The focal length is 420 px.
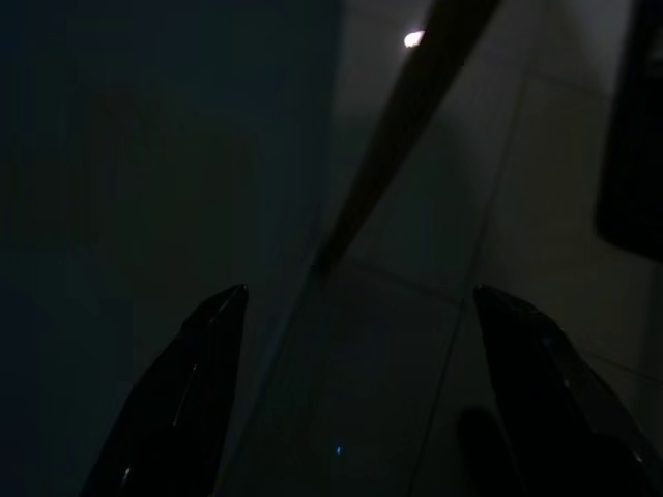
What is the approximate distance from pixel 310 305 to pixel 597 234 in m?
0.575

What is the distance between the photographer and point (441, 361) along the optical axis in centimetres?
69.5

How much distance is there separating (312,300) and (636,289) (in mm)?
614

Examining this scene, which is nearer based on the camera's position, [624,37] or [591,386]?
[591,386]

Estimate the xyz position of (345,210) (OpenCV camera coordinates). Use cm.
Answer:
(1.3, -4.7, 54.4)

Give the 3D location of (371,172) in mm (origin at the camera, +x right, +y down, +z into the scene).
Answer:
(39, -82, 461)

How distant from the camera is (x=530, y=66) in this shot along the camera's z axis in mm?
939

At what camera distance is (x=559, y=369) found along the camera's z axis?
0.075 meters

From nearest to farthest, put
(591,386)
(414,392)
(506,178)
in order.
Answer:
(591,386), (414,392), (506,178)

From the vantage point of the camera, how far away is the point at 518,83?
0.921 metres

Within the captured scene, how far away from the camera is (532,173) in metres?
0.846

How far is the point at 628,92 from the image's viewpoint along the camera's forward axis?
918 millimetres

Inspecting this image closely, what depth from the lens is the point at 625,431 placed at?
6.6cm

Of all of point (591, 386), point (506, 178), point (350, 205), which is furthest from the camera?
point (506, 178)

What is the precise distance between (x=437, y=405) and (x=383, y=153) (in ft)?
1.431

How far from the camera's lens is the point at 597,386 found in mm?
73

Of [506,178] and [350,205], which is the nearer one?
[350,205]

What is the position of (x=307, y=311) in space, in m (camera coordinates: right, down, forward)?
(-0.047, 0.107, 0.709)

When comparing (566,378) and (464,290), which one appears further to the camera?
(464,290)

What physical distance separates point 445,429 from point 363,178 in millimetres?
432

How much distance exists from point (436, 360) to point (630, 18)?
0.968m

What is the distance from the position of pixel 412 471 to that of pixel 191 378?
662 millimetres

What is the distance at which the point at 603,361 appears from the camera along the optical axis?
726 mm
